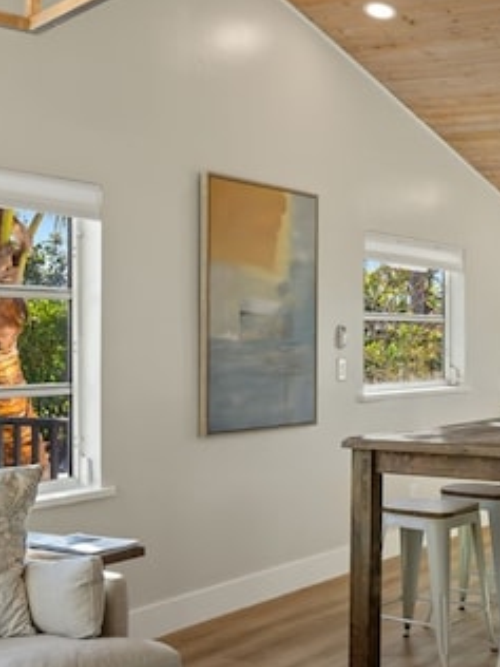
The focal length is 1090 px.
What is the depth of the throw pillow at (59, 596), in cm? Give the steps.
Edges: (64, 555), (64, 637)
True size ≈ 22.6 cm
Size in the image = 637 - 555 = 82 px
Depth = focal length * true size / size in the image = 1090 * 22.6 / 82 = 300.4 cm
